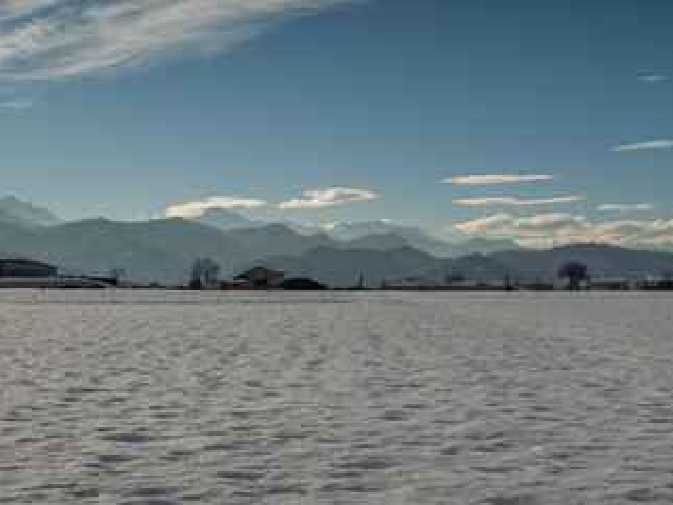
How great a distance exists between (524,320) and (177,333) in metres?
16.0

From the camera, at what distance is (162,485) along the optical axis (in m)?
7.72

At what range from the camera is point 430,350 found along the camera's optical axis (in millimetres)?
21749

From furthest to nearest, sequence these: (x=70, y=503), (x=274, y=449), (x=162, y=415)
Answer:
(x=162, y=415) > (x=274, y=449) > (x=70, y=503)

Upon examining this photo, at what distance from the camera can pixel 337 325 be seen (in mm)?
34562

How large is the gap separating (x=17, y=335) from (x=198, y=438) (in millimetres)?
19160

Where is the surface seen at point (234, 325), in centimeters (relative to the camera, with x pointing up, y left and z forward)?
(-256, 346, 3455)

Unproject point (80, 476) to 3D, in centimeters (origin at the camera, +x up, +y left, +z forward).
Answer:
(-181, 200, 814)

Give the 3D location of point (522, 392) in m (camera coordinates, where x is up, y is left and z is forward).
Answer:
(-2.02, -2.66, 13.31)

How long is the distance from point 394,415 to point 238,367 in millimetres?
7074

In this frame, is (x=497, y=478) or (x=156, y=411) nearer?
(x=497, y=478)

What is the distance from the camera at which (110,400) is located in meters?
13.2

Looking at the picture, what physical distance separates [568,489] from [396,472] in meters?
1.53

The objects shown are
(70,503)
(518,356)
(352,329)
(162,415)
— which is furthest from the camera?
(352,329)

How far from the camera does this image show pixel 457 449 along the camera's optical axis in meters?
8.92

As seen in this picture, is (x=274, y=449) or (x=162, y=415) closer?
(x=274, y=449)

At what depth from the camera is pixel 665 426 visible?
32.4 ft

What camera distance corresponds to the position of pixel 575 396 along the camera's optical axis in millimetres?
12658

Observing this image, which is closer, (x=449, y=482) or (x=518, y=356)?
(x=449, y=482)

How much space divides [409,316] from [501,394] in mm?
30966

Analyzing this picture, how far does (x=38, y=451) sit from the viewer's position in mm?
9399

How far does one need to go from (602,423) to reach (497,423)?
46.5 inches

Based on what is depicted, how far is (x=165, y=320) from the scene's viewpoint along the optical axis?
3826 centimetres
